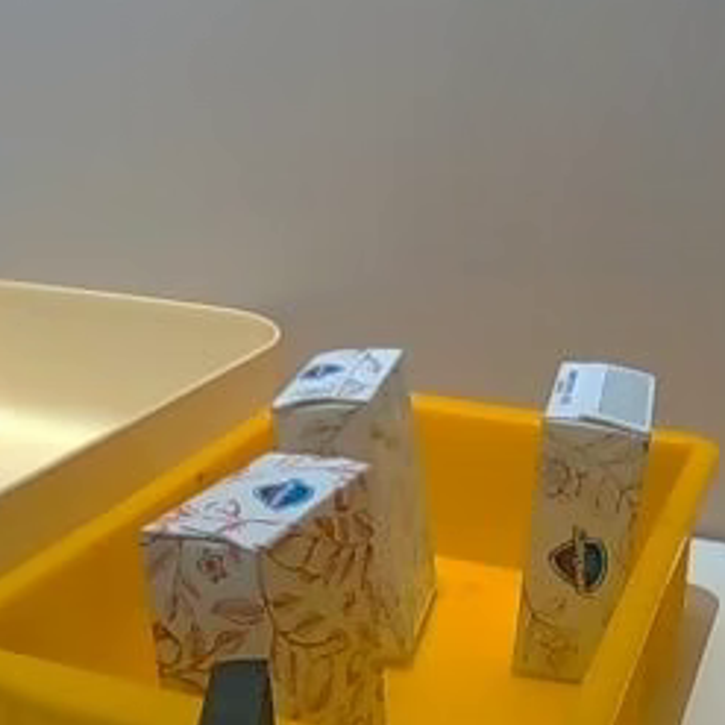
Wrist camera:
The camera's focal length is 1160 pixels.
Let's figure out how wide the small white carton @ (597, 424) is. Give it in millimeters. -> approximately 34 millimeters
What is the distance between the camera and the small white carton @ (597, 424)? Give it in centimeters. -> approximately 37.0 centimeters
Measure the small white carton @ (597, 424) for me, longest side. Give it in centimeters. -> approximately 11.1 centimeters
